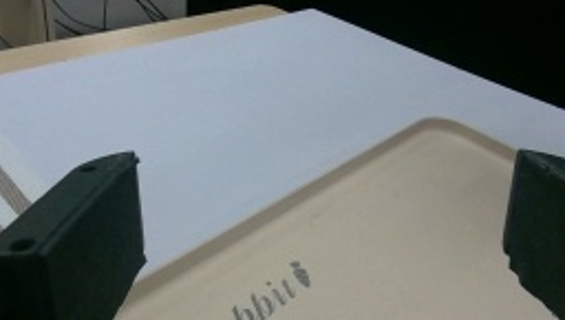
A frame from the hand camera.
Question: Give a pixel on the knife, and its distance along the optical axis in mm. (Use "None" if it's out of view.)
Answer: None

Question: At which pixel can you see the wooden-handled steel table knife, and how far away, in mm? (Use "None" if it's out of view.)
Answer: None

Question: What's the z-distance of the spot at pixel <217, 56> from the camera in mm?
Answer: 539mm

